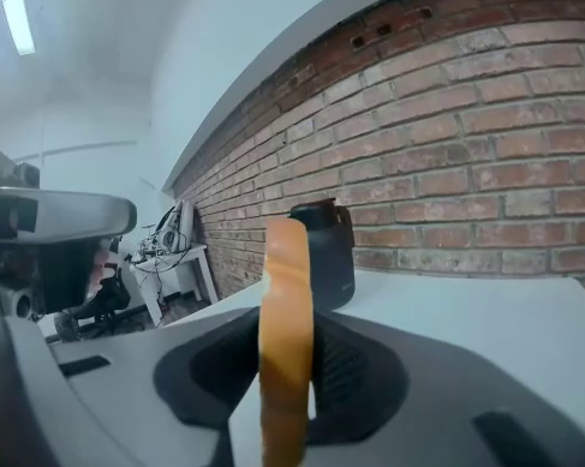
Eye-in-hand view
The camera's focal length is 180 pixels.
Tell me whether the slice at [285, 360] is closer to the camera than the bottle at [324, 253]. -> Yes
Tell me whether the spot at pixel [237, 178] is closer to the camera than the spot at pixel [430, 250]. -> No
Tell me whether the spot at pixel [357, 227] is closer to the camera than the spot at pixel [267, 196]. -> Yes
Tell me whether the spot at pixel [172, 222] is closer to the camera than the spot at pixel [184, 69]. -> No
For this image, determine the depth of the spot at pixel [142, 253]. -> Around 110.1 cm
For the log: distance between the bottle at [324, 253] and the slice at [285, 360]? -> Around 23.9 cm
